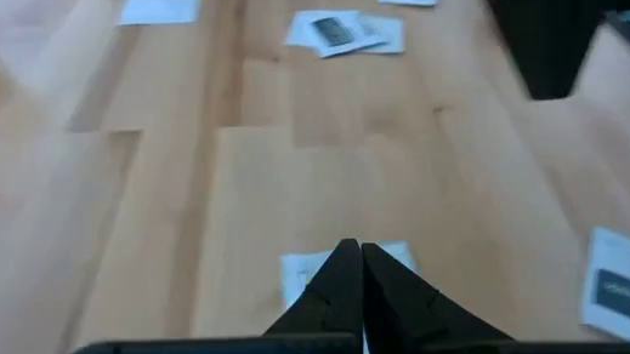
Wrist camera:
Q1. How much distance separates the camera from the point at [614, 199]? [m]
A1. 0.198m

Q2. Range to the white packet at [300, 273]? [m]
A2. 0.168m

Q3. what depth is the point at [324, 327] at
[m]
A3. 0.061m

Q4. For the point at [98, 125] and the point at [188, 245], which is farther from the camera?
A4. the point at [98, 125]

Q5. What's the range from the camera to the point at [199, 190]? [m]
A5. 0.200m

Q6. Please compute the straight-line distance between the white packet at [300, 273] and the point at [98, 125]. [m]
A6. 0.154m

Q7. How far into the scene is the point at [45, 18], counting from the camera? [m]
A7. 0.319m

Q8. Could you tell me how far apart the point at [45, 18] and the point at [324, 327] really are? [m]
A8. 0.366m

